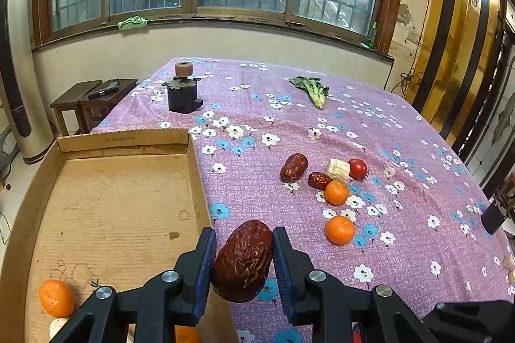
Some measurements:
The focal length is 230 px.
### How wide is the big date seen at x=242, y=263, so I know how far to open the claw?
1.0 in

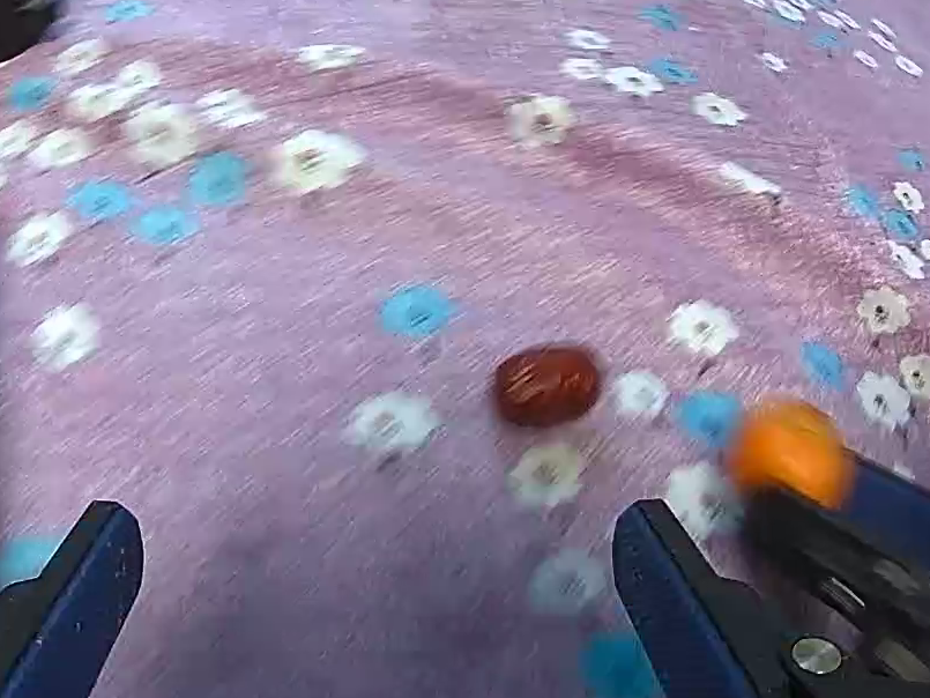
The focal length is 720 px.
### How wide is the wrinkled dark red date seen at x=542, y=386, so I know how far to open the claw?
0.8 in

